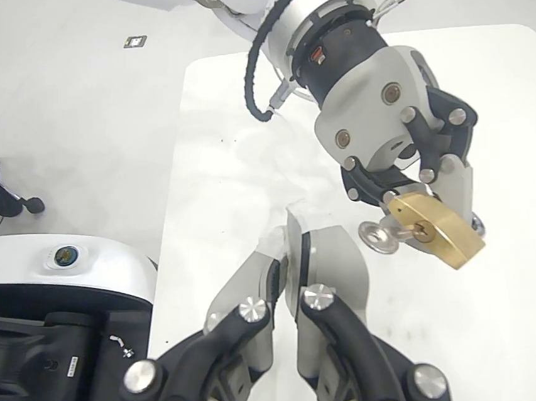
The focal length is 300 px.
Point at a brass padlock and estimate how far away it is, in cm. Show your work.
Location: (445, 235)
Edge pixels: (404, 194), (469, 259)
Apparent size = √((469 - 404)² + (259 - 194)²) = 92 px
Physical size ≈ 4.3 cm
Depth = focal length · physical size / apparent size = 300 · 4.3 / 92 = 14.0 cm
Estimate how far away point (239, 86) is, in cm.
47.3
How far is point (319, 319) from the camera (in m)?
0.086
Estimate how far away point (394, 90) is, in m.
0.165
